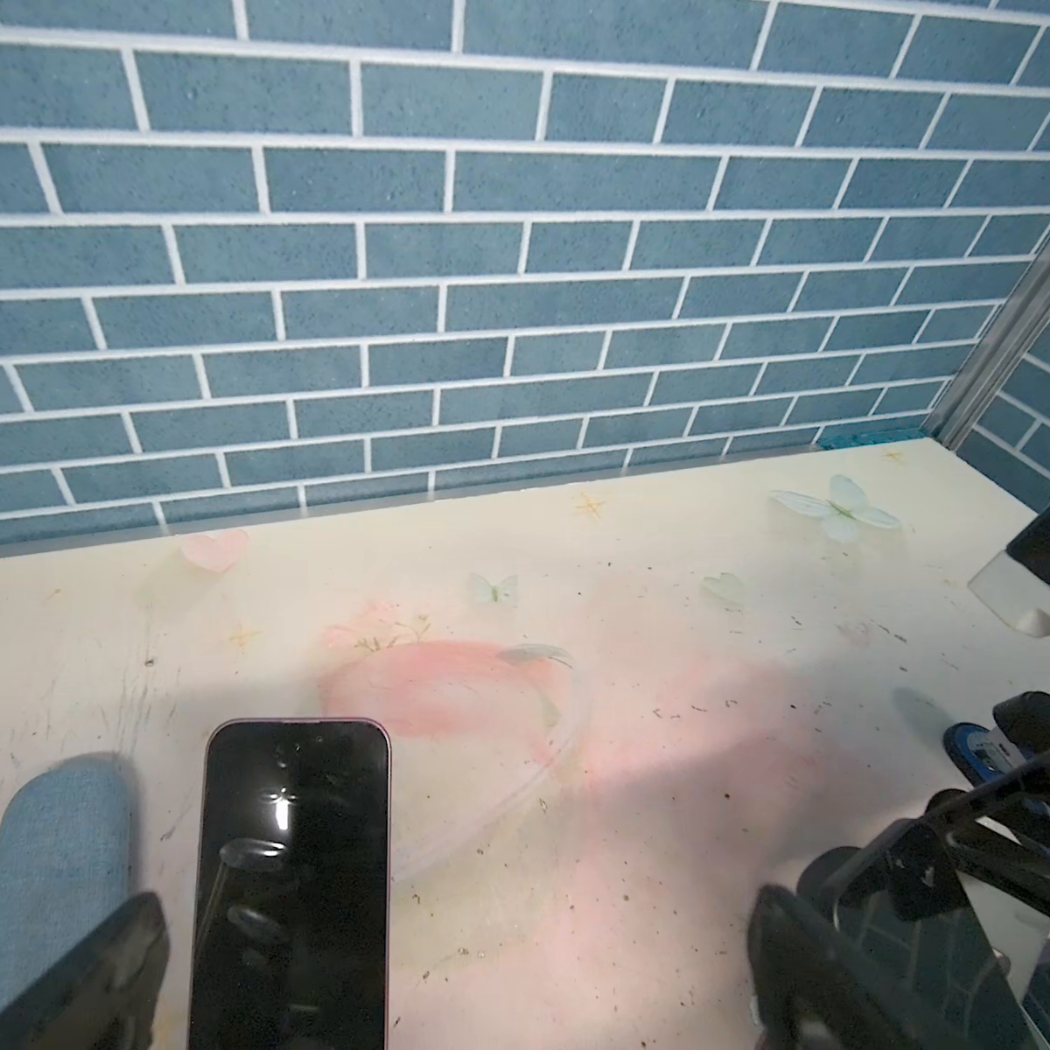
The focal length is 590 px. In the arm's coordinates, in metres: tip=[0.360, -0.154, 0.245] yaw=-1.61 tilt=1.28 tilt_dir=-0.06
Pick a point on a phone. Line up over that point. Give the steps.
Phone: pixel (291, 887)
Going straight down, the gripper lands: below the image
Gap right in the image ≈ -0.047 m
Gap up in the image ≈ 0.053 m
Image right, in the arm's axes = (cos(yaw), sin(yaw)) = (cos(-1.61), sin(-1.61)) = (-0.039, -0.999)
Image up, in the arm's axes = (-sin(yaw), cos(yaw)) = (0.999, -0.039)
Move = gap right × image right + gap up × image up = -0.047 × (-0.039, -0.999) + 0.053 × (0.999, -0.039) = (0.055, 0.045) m
New position = tip + move = (0.360, -0.154) + (0.055, 0.045) = (0.415, -0.109) m
Length of the move = √(0.055² + 0.045²) = 0.071 m
Lined up to begin with (within 0.02 m)? 0.071 ≥ 0.02, so no
